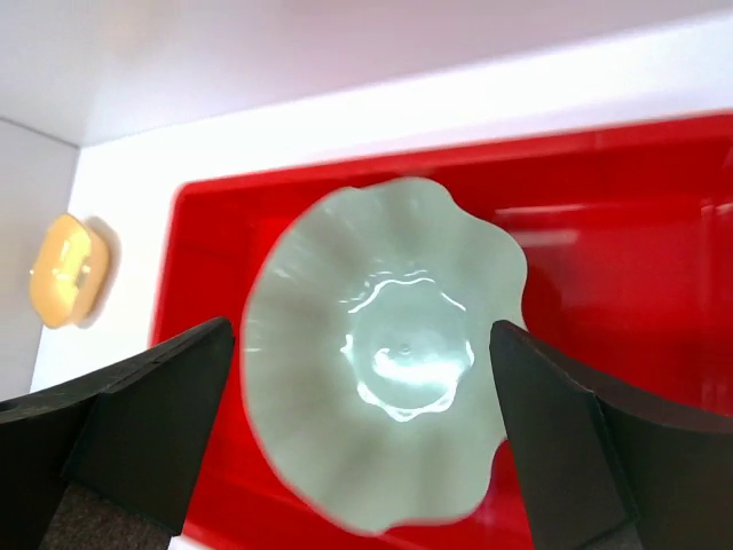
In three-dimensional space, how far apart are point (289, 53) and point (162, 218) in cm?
Estimated: 28.6cm.
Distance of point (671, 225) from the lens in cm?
Estimated at 27.1cm.
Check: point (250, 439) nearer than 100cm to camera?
yes
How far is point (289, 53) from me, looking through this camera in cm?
It's 38.1cm away.
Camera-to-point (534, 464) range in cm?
Its depth is about 10.8cm.
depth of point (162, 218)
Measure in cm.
Depth: 55.6cm.
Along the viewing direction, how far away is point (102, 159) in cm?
66.2cm from the camera.
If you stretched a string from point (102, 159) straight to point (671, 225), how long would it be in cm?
Just about 71.9cm.
